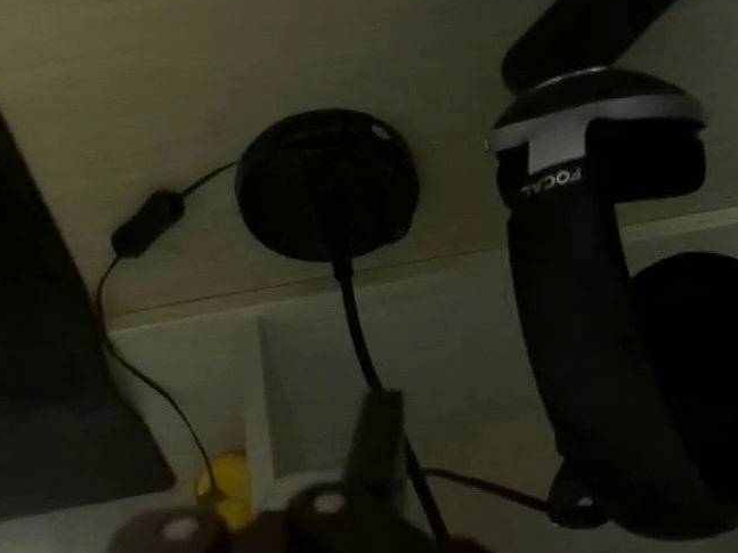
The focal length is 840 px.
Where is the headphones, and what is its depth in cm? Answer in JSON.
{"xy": [666, 423], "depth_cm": 31.6}
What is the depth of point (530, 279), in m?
0.317
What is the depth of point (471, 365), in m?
0.739
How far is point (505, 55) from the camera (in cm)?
50.9
